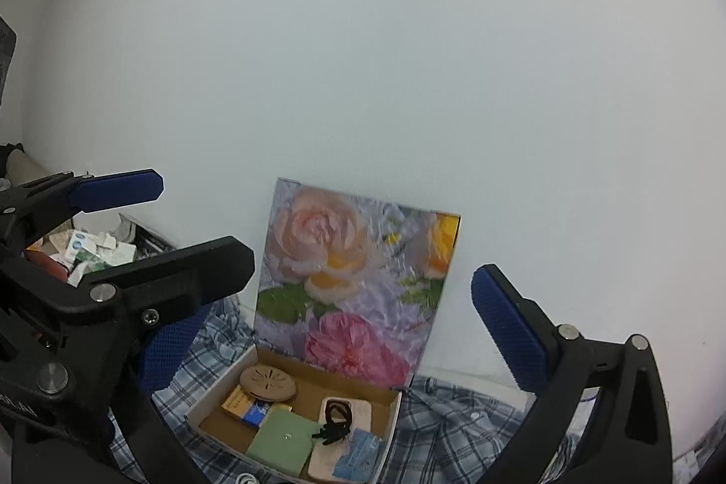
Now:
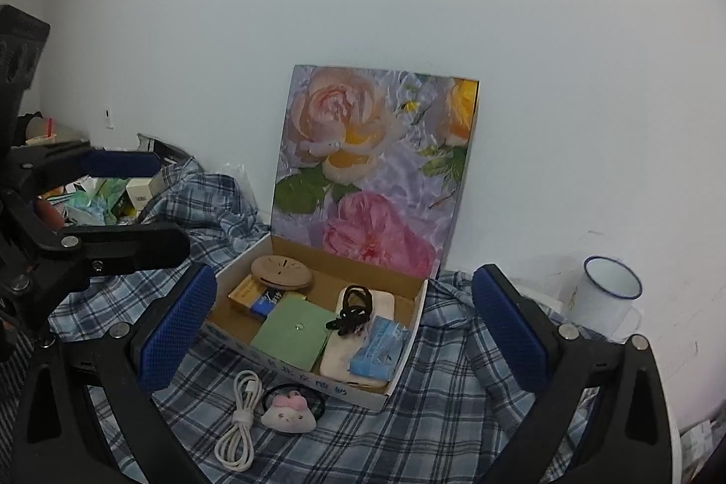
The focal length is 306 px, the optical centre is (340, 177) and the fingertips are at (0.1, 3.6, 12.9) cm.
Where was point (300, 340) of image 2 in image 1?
[289, 448]
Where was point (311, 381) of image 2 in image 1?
[302, 482]
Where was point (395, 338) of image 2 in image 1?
[373, 449]
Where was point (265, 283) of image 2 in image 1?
[254, 396]
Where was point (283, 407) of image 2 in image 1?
out of view
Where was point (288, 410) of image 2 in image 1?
out of view
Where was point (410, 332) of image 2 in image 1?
[386, 439]
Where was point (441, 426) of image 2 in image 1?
out of view
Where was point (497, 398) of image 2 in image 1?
out of view
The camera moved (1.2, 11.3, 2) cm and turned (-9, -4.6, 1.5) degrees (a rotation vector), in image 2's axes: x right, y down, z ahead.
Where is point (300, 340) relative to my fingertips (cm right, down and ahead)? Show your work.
Same point in image 1: (289, 448)
Lens distortion: too large to triangulate
Depth ≈ 28.8 cm
Right of the camera ≈ -4.3 cm
Down from the camera ≈ 17.2 cm
From the fingertips = (right, down, depth) - fingertips = (-4.3, 17.2, 28.8) - (0.1, 3.6, 12.9) = (-4.4, 13.6, 15.9) cm
Would the fingertips close on that exact spot? no
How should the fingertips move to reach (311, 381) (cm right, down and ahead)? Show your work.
Same point in image 1: (302, 482)
Lens distortion: too large to triangulate
Depth ≈ 23.7 cm
Right of the camera ≈ -2.7 cm
Down from the camera ≈ 18.9 cm
From the fingertips = (right, down, depth) - fingertips = (-2.7, 18.9, 23.7) - (0.1, 3.6, 12.9) = (-2.8, 15.3, 10.8) cm
Would the fingertips close on that exact spot? no
